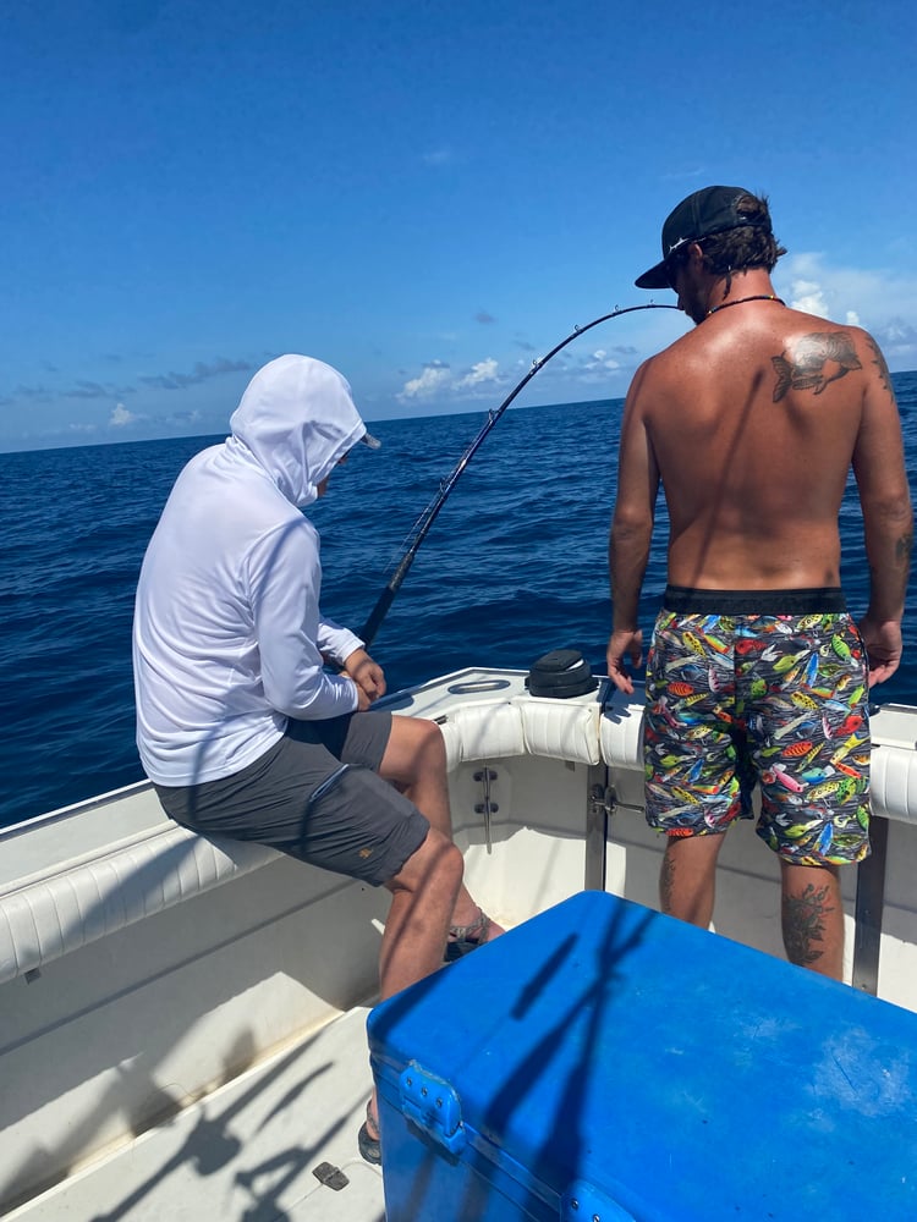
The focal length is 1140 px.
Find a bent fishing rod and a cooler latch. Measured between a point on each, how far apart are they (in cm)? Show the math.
Bent fishing rod: at (460, 468), depth: about 307.8 cm
Cooler latch: at (432, 1107), depth: about 159.9 cm
Difference across the image: about 108.3 cm
Depth difference = 307.8 - 159.9 = 147.9 cm
Distance = sqrt(difference across the image^2 + depth difference^2) = sqrt(108.3^2 + 147.9^2) = 183.3 cm
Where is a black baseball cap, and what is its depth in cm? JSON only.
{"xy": [698, 226], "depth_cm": 211.0}
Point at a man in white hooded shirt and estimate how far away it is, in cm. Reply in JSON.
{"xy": [280, 691], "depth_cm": 213.6}
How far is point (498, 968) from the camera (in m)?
1.787
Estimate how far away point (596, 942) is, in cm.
181.8
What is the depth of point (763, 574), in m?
2.106
